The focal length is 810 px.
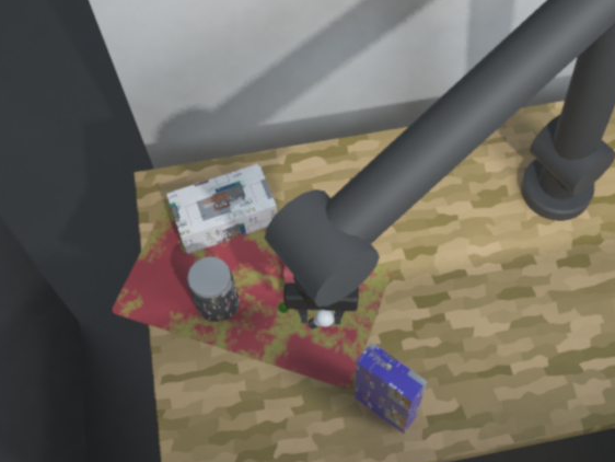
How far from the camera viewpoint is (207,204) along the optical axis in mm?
1426

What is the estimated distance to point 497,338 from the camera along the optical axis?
1353 millimetres

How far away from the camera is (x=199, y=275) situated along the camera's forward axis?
4.284 ft

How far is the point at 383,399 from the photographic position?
1.209 meters

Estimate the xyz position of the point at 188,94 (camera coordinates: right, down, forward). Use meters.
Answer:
(-0.249, -0.286, 1.717)

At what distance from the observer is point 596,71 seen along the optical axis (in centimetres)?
110.7

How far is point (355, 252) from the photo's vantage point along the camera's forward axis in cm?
94.2

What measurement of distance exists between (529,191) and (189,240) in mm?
612

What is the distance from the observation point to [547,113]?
156.8 cm

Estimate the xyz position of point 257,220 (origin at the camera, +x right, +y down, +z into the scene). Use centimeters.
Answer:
(-8.8, -1.8, 144.2)

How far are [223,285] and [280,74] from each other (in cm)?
59.3

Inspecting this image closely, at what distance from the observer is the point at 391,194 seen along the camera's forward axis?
37.53 inches

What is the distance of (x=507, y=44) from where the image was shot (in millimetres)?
949

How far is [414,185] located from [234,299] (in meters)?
0.500

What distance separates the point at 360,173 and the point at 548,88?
3.633 feet

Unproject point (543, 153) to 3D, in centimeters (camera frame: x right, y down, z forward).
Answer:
(40.1, -13.1, 136.1)
